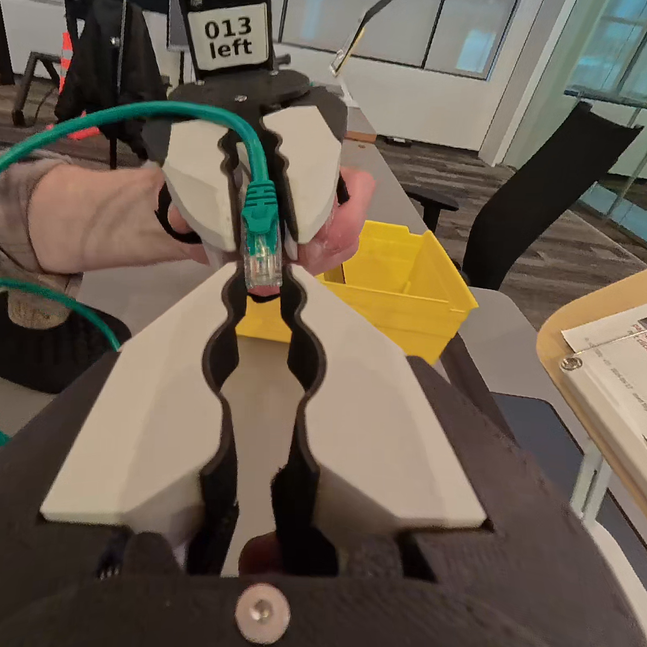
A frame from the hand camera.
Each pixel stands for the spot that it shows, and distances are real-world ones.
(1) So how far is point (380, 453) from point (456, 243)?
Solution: 120 inches
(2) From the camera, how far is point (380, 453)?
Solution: 3 inches
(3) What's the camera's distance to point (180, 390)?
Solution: 3 inches
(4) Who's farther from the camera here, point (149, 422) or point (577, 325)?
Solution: Point (577, 325)
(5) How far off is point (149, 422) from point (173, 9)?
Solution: 127 inches
